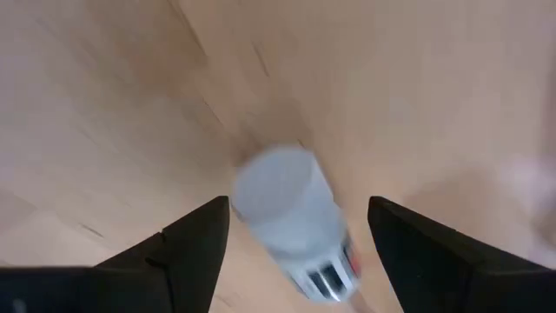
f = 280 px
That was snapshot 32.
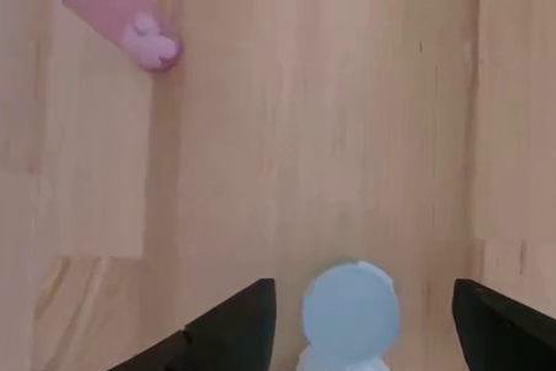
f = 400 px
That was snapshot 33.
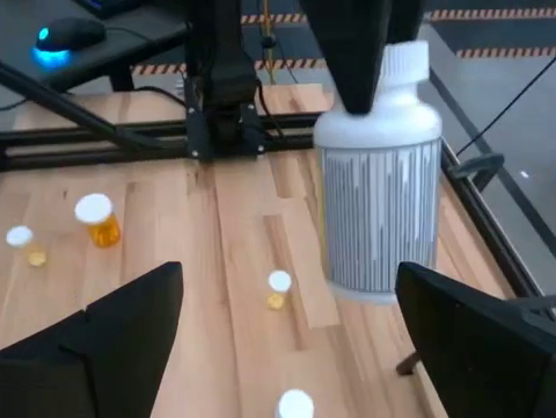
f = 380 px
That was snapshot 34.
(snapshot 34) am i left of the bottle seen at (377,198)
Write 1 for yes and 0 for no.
1
